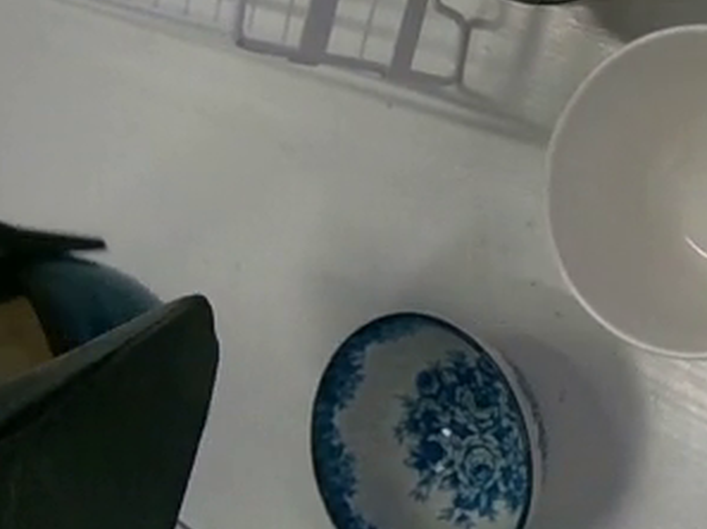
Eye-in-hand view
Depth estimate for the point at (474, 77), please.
approximately 44.5 centimetres
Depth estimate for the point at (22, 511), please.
approximately 10.0 centimetres
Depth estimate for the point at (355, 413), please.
approximately 45.1 centimetres
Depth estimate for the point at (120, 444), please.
approximately 12.2 centimetres
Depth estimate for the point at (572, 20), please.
approximately 40.7 centimetres
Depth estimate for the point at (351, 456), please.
approximately 45.0 centimetres
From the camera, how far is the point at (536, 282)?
approximately 42.6 centimetres
